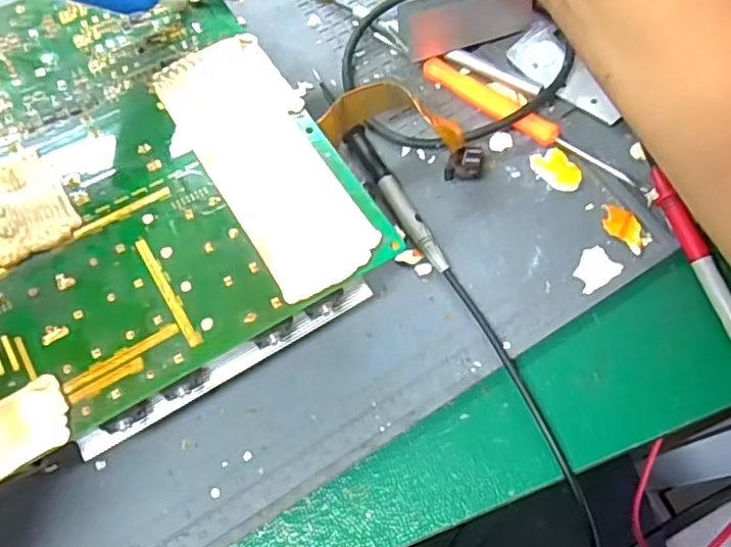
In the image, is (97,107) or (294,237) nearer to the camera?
(294,237)

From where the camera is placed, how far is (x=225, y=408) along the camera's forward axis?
27.8 cm

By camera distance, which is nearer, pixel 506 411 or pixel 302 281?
pixel 302 281

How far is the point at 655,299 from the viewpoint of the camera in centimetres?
28.6

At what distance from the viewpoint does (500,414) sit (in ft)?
0.89

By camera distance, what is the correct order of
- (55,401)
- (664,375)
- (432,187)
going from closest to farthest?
(55,401), (664,375), (432,187)

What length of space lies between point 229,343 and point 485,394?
112 millimetres

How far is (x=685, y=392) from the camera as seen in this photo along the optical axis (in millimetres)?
271

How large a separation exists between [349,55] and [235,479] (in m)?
0.22

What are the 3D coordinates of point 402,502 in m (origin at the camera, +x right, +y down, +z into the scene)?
(0.015, 0.093, 0.260)

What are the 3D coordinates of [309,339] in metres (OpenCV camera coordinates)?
(-0.025, 0.029, 0.285)

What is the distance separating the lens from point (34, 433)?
0.22 m

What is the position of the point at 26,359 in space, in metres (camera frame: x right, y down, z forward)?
(-0.121, 0.031, 0.228)

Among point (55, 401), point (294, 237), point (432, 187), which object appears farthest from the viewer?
point (432, 187)

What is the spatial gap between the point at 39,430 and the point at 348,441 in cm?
11.7

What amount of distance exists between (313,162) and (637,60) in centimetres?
13.6

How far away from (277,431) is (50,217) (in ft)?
0.41

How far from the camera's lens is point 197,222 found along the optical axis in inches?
9.93

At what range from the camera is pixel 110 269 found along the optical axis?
0.796ft

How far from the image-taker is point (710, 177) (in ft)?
0.81

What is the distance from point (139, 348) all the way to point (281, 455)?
0.08 m

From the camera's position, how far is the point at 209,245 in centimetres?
24.7

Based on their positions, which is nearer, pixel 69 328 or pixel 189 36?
pixel 69 328
